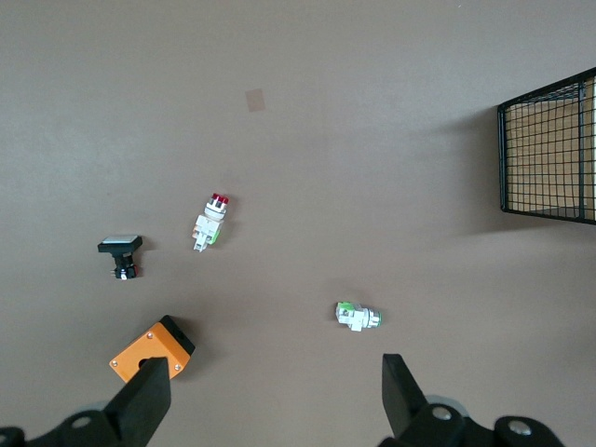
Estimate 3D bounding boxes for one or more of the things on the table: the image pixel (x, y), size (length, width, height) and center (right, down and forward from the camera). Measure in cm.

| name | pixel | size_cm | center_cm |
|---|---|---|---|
| white electrical connector | [207, 228] | [8.1, 3.3, 3.3] | [-12.2, -0.3, 51.1] |
| white electrical connector | [354, 315] | [6.6, 3.1, 3.4] | [8.8, 13.6, 53.2] |
| black plastic part | [167, 321] | [6.7, 1.2, 2.1] | [-17.8, 16.6, 53.9] |

